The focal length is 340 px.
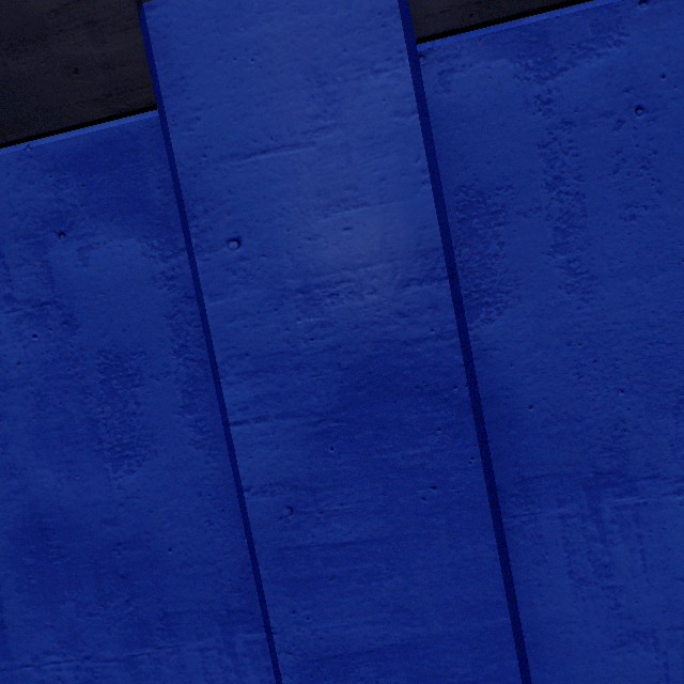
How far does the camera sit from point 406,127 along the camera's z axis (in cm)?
121

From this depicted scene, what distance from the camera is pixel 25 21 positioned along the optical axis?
1.79 m

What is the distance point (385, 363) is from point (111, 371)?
60.2 inches

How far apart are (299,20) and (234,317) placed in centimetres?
109

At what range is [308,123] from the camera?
4.05 feet

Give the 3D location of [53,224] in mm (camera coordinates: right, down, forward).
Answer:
(-1545, -628, 1835)

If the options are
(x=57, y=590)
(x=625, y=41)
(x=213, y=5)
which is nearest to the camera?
(x=213, y=5)

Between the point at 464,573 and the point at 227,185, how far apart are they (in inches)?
66.4

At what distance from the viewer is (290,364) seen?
4.20ft

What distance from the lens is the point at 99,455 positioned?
1.88 metres

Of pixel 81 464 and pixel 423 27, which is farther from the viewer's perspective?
pixel 81 464

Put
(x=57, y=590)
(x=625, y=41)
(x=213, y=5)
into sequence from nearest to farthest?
1. (x=213, y=5)
2. (x=625, y=41)
3. (x=57, y=590)

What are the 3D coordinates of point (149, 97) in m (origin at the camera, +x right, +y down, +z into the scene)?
(-1.00, -1.26, 1.77)

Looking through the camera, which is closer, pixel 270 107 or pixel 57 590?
pixel 270 107

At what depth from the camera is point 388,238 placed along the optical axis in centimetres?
124

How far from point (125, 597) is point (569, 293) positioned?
9.41 ft

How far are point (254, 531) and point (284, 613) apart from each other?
34 centimetres

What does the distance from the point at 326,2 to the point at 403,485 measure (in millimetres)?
1761

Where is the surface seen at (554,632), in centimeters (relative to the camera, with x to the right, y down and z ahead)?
(109, 149, 176)

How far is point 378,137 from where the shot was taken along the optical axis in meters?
1.22

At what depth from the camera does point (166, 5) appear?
1.25 metres

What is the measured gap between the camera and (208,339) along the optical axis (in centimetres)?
132

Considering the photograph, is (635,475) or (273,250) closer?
(273,250)
